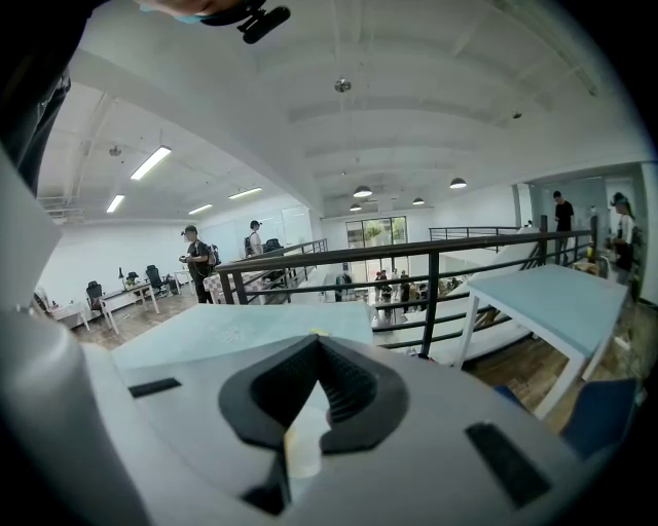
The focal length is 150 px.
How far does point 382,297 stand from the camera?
4.876 metres

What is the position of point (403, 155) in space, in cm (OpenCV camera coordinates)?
(245.6, -318.8, 378.4)

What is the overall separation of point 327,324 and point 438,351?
1.011 metres

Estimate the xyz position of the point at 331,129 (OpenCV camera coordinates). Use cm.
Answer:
(22.5, -285.7, 275.1)

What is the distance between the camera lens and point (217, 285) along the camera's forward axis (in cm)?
192.7

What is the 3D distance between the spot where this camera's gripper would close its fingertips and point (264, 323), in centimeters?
66.9

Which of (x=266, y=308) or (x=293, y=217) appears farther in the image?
(x=293, y=217)

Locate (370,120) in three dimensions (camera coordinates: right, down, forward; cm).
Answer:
(103.6, -297.0, 250.4)

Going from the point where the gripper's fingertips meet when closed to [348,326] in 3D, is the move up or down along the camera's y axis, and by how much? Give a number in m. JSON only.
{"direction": "down", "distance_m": 0.201}

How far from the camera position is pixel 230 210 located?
4.476 metres

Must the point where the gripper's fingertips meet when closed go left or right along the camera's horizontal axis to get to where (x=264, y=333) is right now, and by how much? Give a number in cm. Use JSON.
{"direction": "left", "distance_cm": 22.6}

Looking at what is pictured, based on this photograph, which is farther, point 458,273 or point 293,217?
point 293,217

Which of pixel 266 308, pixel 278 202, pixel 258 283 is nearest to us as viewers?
pixel 266 308

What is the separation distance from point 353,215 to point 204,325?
6.038 metres

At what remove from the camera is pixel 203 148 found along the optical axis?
233.8 centimetres

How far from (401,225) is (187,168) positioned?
7.293 metres

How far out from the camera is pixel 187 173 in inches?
113.88

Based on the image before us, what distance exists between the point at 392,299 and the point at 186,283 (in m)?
6.860

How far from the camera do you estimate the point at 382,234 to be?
5985 millimetres

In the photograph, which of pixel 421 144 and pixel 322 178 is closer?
pixel 421 144

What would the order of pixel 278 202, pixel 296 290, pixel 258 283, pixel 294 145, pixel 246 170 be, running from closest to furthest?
pixel 296 290 < pixel 258 283 < pixel 294 145 < pixel 246 170 < pixel 278 202

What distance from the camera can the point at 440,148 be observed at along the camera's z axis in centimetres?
323.7

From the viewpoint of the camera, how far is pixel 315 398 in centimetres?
29.6

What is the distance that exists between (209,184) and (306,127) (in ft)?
10.759

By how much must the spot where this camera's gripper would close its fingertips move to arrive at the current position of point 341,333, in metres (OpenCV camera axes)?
(0.084, 0.212, 0.439)

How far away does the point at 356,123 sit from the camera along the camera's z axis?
2.605 metres

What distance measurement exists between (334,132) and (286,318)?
3.827m
